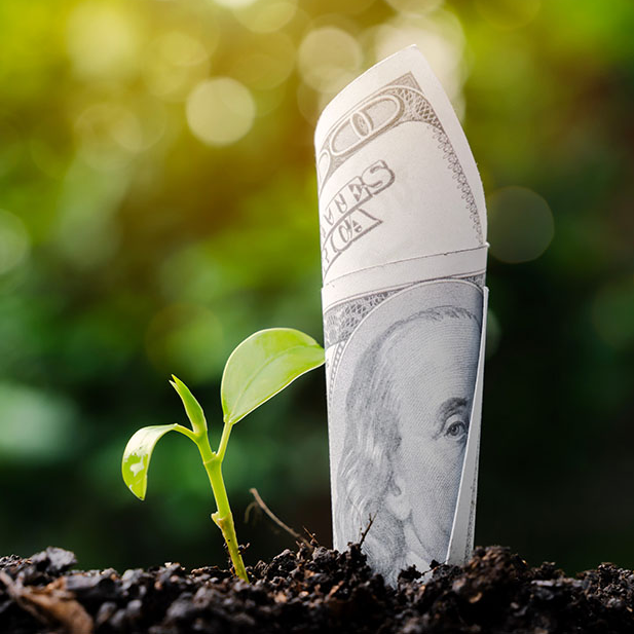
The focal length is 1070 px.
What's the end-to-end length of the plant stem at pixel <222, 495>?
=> approx. 1.9 cm
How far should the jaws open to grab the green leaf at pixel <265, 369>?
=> approx. 0.8 cm
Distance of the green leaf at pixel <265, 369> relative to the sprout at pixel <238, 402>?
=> approx. 0.6 cm
